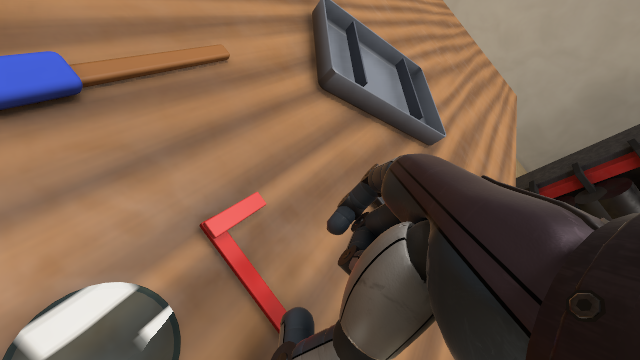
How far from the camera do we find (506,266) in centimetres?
5.2

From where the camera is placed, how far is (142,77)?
208 millimetres

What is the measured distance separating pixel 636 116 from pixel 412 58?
13.274 feet

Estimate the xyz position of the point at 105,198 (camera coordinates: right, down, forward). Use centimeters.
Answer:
(-11.8, 1.0, 16.0)

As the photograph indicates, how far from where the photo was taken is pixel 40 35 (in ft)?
0.588

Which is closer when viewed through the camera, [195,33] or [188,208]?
[188,208]

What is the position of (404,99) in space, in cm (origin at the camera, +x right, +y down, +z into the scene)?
(13.7, -13.0, 47.4)

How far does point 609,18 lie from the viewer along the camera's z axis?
288.5 centimetres

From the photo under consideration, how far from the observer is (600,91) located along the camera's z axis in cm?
315.5

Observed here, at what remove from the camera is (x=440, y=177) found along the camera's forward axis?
8.5cm

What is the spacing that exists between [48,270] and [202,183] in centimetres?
8.8

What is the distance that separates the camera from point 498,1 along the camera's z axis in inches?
127.78

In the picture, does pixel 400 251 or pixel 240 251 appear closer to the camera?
pixel 400 251

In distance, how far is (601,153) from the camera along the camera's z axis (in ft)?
8.467

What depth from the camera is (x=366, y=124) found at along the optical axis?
14.53 inches

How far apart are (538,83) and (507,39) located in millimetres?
625

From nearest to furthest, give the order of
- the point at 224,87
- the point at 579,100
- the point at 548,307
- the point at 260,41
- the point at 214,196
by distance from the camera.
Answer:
the point at 548,307 < the point at 214,196 < the point at 224,87 < the point at 260,41 < the point at 579,100

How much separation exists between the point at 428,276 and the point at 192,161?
0.586 feet

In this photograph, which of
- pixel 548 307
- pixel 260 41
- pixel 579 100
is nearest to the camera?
pixel 548 307

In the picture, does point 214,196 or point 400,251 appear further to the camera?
point 214,196

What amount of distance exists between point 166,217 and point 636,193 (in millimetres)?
3378

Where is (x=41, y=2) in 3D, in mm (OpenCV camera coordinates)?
(-180, -115, 189)

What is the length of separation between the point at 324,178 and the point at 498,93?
101.5 centimetres
